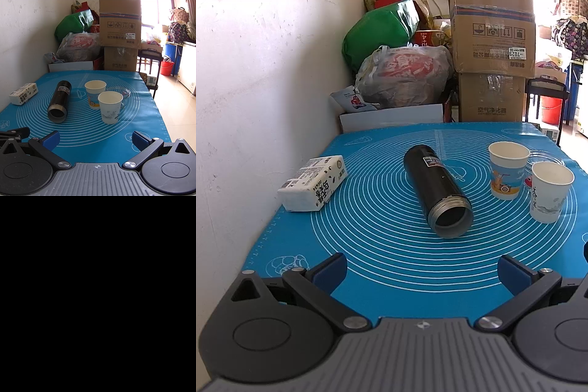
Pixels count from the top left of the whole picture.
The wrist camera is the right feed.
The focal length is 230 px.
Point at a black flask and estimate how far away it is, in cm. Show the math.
Location: (437, 191)
Edges: (419, 202), (454, 179)
Size in the image = √((454 − 419)² + (202 − 179)²) = 42 px
Actual size ≈ 5.8 cm
Distance = focal length × actual size ÷ size in the image = 230 × 5.8 ÷ 42 = 31.8 cm
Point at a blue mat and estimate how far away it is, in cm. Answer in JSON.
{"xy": [393, 271], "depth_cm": 27.0}
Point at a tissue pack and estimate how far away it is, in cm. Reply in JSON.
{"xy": [313, 188], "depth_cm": 35.0}
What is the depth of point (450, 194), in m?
0.288
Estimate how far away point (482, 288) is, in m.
0.239
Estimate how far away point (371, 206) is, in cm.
38.2
